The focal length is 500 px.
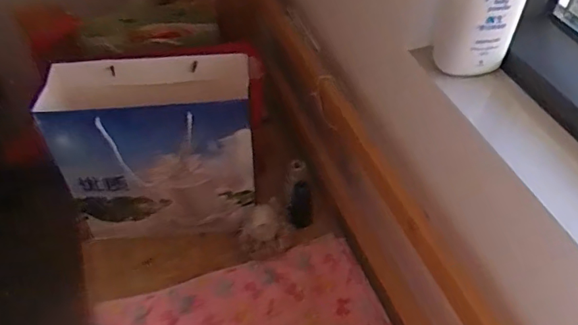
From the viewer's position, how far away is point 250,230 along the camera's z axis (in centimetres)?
90.7

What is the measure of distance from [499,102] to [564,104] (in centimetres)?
7.7

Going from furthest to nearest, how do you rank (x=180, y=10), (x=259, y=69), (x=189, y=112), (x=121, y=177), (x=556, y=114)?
(x=180, y=10), (x=259, y=69), (x=121, y=177), (x=189, y=112), (x=556, y=114)

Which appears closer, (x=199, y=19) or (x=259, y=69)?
(x=259, y=69)

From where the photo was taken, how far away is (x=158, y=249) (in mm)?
980

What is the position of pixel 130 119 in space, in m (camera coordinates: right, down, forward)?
(-0.249, -0.067, 0.779)

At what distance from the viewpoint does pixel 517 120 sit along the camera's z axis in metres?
0.679

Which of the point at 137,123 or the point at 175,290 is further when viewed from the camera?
the point at 175,290

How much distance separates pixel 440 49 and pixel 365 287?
46.0 centimetres

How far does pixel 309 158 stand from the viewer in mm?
997

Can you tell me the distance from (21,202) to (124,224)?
19.5 centimetres

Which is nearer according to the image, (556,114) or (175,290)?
(556,114)

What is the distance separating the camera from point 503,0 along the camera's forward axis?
0.567m

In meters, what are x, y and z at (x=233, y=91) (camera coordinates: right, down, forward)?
(-0.099, -0.128, 0.890)

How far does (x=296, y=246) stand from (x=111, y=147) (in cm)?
39.5

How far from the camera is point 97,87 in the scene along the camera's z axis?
0.873 meters

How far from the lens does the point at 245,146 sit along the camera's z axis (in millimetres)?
850

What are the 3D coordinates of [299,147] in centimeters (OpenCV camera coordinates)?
(2.2, -3.0, 99.9)

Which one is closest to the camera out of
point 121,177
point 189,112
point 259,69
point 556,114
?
point 556,114

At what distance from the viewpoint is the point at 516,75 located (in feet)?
2.108

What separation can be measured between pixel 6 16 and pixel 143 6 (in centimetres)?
26.9

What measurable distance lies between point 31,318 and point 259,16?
29.77 inches

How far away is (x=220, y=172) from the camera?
2.868 feet
